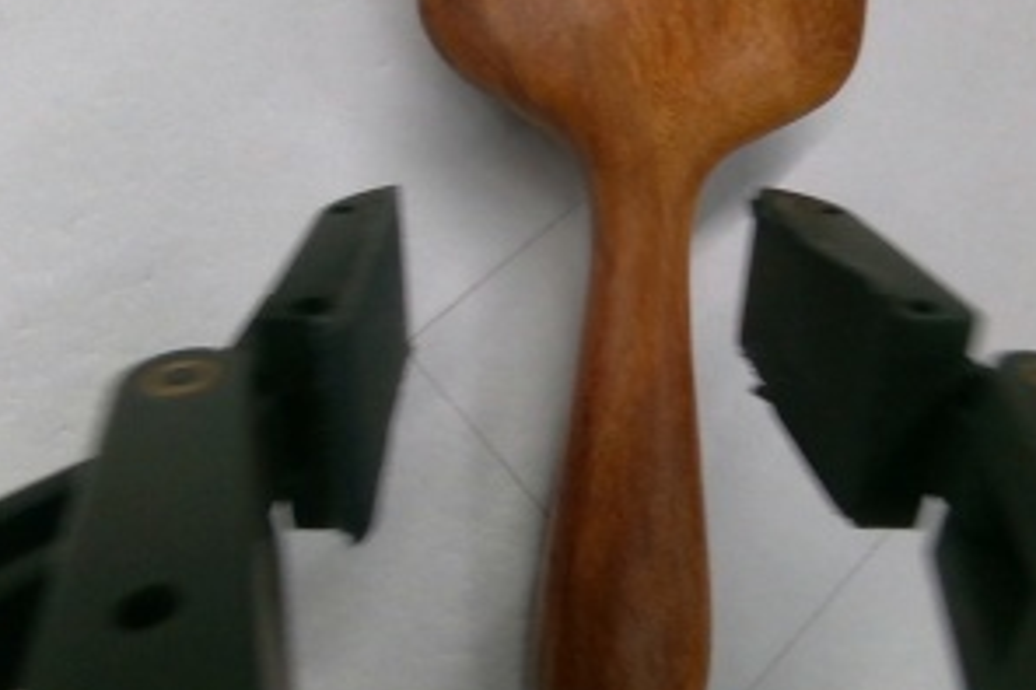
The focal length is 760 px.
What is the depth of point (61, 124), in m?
0.141
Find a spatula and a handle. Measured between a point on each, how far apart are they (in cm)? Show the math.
Spatula: at (656, 19), depth ≈ 12.3 cm
Handle: at (624, 607), depth ≈ 10.7 cm
Difference across the image ≈ 9.0 cm
Depth difference = 12.3 - 10.7 = 1.6 cm
Straight-line distance = √(difference across the image² + depth difference²) = √(9.0² + 1.6²) = 9.1 cm
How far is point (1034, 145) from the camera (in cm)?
17.5
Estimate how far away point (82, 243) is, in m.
0.138
